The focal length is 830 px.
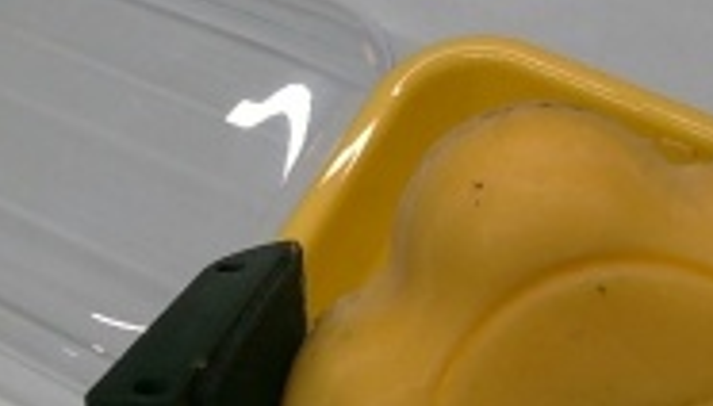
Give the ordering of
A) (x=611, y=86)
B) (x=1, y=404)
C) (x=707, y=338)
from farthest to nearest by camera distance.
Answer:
(x=1, y=404)
(x=611, y=86)
(x=707, y=338)

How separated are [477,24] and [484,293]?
13.8 cm

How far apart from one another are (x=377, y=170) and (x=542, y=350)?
0.268ft

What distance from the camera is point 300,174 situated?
18.7 cm

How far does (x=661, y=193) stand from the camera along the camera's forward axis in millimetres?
69

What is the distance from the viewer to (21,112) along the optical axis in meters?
0.212

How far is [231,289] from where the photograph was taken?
0.086 metres

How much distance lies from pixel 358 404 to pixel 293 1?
15.3cm

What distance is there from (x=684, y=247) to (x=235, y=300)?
4.3 centimetres

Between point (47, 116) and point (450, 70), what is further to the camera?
point (47, 116)

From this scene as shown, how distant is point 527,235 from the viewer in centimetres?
6.8

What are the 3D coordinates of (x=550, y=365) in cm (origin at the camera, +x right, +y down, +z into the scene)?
(1.6, 1.4, 6.8)

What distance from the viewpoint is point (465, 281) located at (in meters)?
0.069

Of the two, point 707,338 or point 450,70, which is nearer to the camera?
point 707,338

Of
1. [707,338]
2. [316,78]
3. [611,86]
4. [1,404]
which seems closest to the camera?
[707,338]

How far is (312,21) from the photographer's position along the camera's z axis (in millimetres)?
206

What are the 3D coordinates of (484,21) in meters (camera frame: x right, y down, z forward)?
(0.031, -0.042, 0.196)

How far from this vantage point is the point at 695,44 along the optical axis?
0.181 meters

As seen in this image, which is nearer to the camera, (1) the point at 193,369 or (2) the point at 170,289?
(1) the point at 193,369

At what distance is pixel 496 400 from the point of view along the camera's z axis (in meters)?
0.068

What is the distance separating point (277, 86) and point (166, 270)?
0.161 ft

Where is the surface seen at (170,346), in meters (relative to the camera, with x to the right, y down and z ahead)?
(-0.016, 0.013, 0.076)
